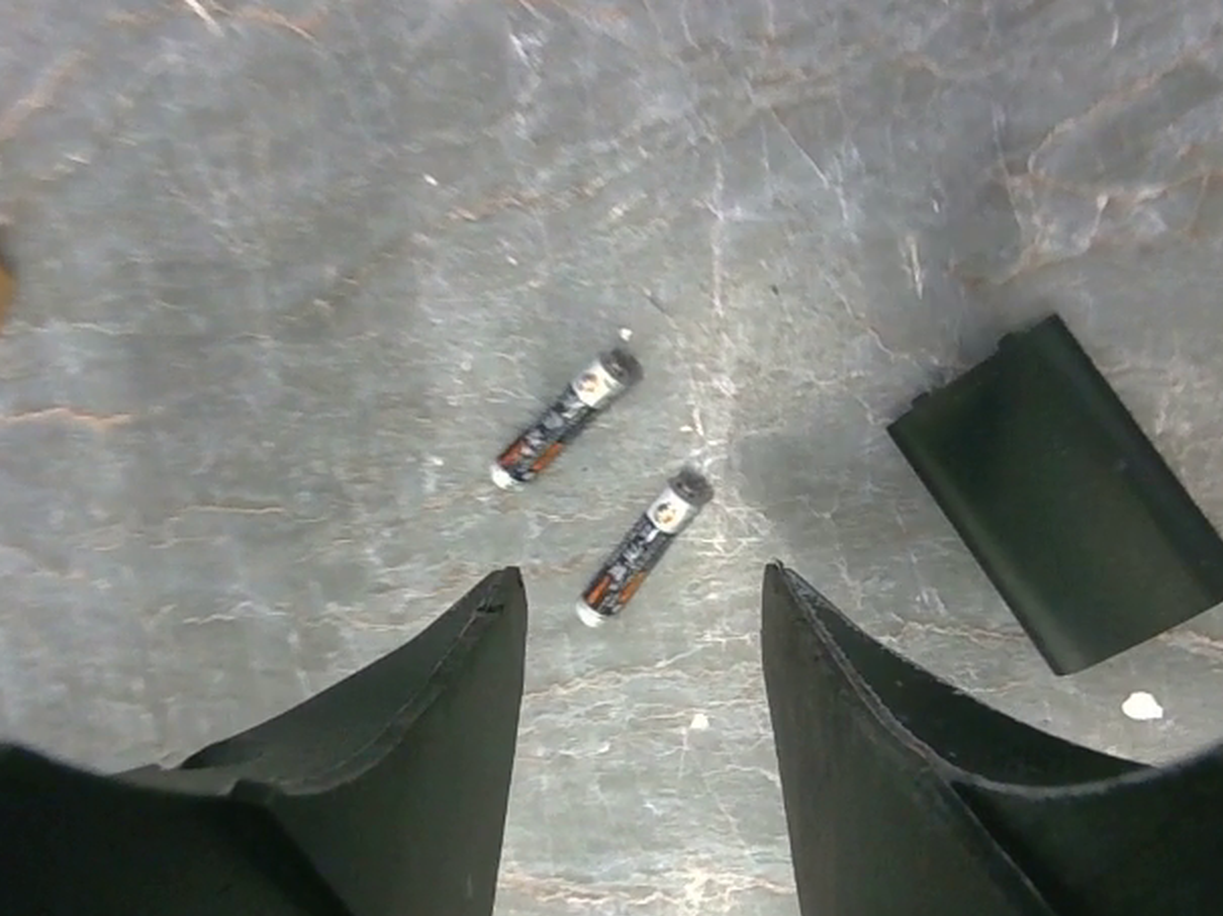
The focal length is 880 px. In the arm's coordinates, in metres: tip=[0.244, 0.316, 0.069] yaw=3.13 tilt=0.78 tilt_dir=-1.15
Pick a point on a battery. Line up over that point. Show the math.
Battery: pixel (688, 494)
Spot straight below the gripper: (741, 516)
Offset right in the image ≈ -0.011 m
Offset up in the image ≈ 0.006 m
Image right, in the arm's axes = (cos(yaw), sin(yaw)) = (cos(3.13), sin(3.13)) = (-1.000, 0.012)
Image up, in the arm's axes = (-sin(yaw), cos(yaw)) = (-0.012, -1.000)
Move = offset right · image right + offset up · image up = -0.011 · (-1.000, 0.012) + 0.006 · (-0.012, -1.000) = (0.011, -0.006) m
Target = tip + move = (0.244, 0.316) + (0.011, -0.006) = (0.255, 0.310) m
Length of the move = √(0.011² + (-0.006)²) = 0.013 m
Lined up before moving (within 0.02 m)? 0.013 < 0.02, so yes
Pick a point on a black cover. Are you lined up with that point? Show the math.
Black cover: pixel (1098, 546)
Spot straight below the gripper: (741, 516)
Offset right in the image ≈ 0.074 m
Offset up in the image ≈ 0.002 m
Image right, in the arm's axes = (cos(yaw), sin(yaw)) = (cos(3.13), sin(3.13)) = (-1.000, 0.012)
Image up, in the arm's axes = (-sin(yaw), cos(yaw)) = (-0.012, -1.000)
Move = offset right · image right + offset up · image up = 0.074 · (-1.000, 0.012) + 0.002 · (-0.012, -1.000) = (-0.074, -0.001) m
Target = tip + move = (0.244, 0.316) + (-0.074, -0.001) = (0.170, 0.315) m
Length of the move = √((-0.074)² + (-0.001)²) = 0.074 m
Lined up (within 0.02 m)? 0.074 ≥ 0.02, so no
